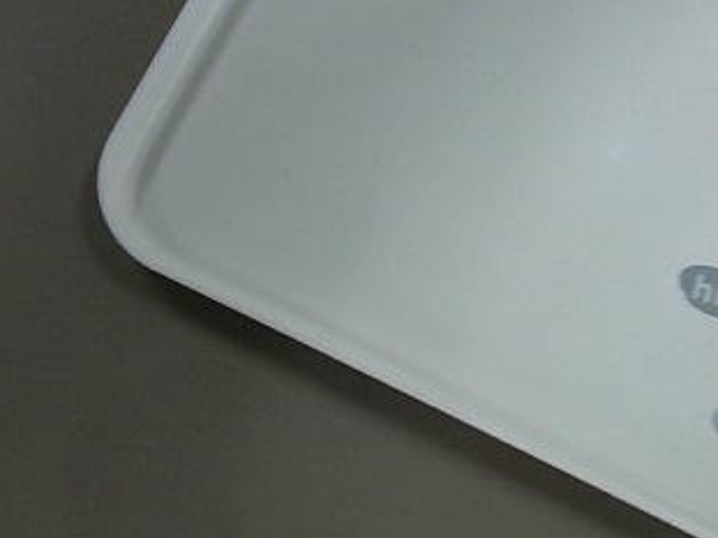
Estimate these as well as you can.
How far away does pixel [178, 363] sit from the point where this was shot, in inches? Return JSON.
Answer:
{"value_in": 13.7}
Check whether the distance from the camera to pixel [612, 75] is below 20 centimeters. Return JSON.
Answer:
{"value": false}
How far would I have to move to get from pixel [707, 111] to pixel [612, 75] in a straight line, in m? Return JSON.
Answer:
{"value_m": 0.035}
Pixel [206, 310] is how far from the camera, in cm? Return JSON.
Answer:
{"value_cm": 35.3}
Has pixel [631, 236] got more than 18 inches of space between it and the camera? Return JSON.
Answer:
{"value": false}
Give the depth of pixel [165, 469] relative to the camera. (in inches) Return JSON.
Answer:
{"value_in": 13.4}
